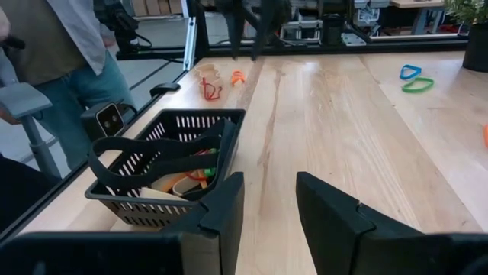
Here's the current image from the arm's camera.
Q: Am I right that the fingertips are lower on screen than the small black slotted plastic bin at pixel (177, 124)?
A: Yes.
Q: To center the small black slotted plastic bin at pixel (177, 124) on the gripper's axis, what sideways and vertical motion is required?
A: Left 9.9 cm, down 4.2 cm.
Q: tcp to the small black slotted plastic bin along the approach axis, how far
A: 21.2 cm.
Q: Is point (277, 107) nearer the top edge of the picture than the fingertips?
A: Yes.
